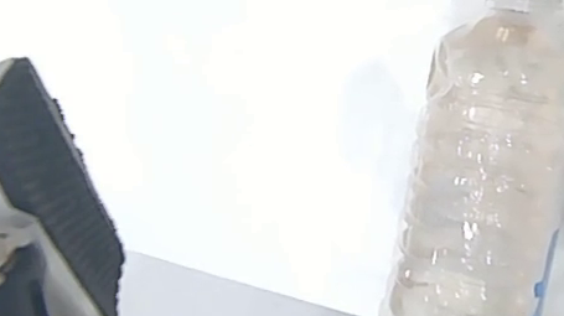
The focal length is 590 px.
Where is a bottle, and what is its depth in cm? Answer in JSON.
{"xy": [484, 203], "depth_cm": 22.2}
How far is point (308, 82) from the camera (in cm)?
28.5
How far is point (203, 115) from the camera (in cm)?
29.7
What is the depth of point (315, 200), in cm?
29.4
